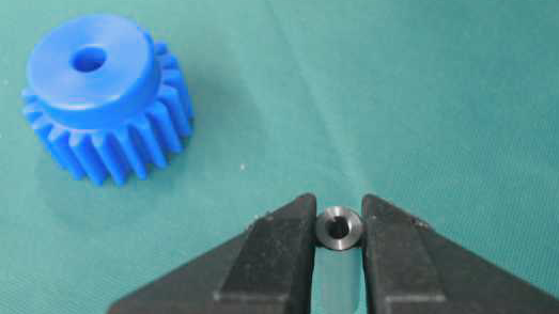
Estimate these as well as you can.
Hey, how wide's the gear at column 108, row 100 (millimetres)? 63 mm
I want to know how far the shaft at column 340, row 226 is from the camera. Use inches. 5.7 in
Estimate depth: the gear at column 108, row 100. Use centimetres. 26.2 cm
